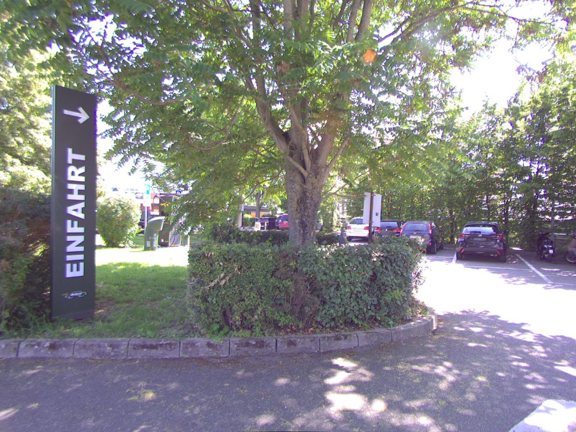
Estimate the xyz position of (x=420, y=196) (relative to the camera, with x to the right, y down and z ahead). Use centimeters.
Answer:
(776, -112, 2075)

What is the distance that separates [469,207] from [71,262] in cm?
1840

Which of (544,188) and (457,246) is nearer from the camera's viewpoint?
(457,246)

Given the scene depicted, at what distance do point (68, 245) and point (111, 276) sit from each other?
292 cm

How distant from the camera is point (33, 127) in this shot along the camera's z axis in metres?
14.6

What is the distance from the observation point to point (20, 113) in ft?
41.7

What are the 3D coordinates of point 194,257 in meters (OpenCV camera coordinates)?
(-1.00, 0.43, 3.79)

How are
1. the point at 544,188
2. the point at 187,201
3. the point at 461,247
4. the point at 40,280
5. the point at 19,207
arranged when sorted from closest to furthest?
the point at 19,207, the point at 40,280, the point at 187,201, the point at 461,247, the point at 544,188

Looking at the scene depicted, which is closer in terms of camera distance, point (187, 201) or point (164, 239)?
point (187, 201)

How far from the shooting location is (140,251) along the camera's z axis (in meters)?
12.1

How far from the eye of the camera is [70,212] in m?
4.53

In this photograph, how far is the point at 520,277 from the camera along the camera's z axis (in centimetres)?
977

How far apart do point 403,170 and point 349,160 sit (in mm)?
2134

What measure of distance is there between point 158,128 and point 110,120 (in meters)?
4.10

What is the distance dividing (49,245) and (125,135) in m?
4.04

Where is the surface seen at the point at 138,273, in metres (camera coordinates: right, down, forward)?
(-3.33, 1.23, 7.90)

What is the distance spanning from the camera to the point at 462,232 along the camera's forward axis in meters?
13.8

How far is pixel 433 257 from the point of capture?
45.2 feet

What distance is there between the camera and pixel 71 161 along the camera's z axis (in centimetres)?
454

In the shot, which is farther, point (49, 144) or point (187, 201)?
point (187, 201)

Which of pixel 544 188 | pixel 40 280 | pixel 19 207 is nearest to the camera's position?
pixel 19 207

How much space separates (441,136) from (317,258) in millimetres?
3518

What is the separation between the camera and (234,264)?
386 centimetres
